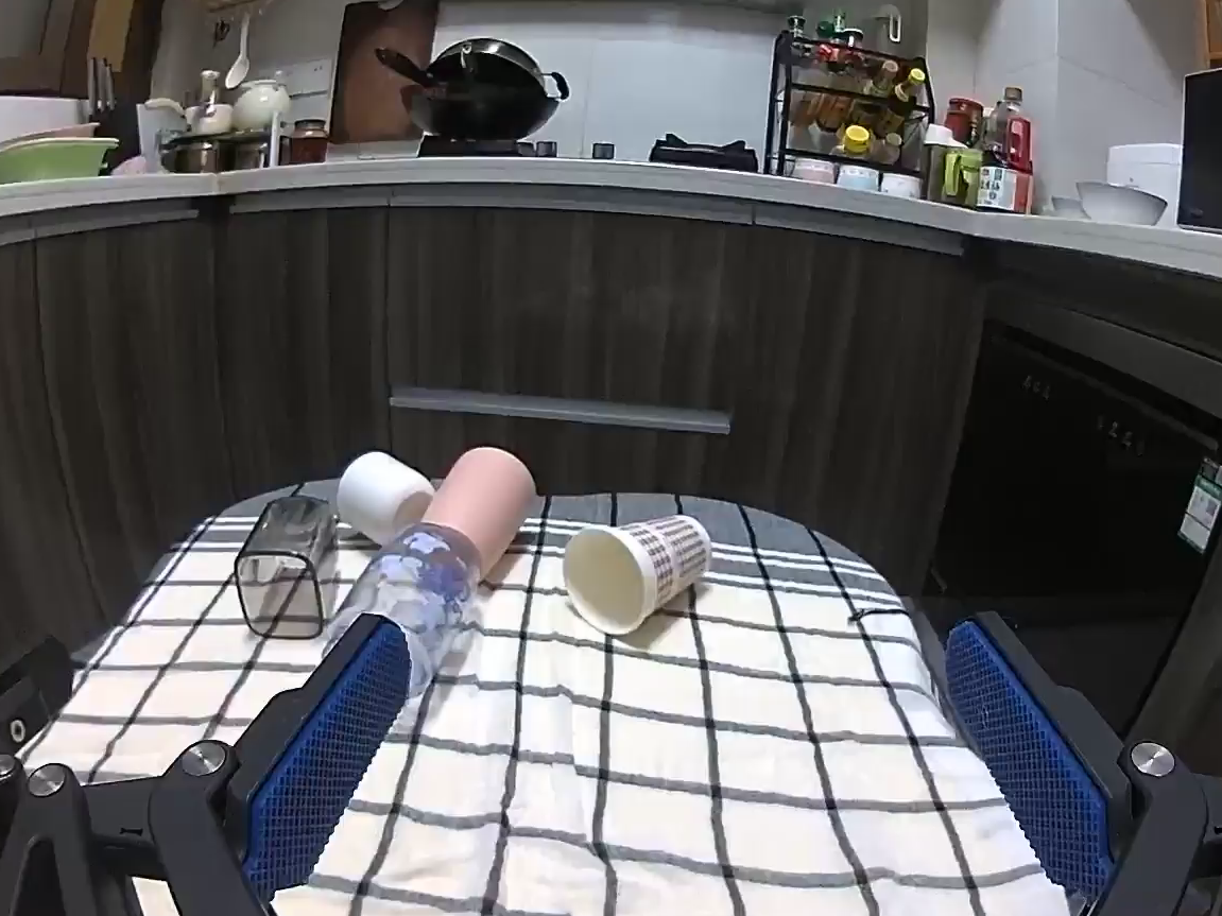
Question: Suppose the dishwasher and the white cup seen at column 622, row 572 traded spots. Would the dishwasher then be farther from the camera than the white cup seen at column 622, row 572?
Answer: no

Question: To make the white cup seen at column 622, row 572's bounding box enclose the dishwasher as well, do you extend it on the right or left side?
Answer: right

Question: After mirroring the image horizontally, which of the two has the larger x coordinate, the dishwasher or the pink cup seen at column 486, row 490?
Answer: the pink cup

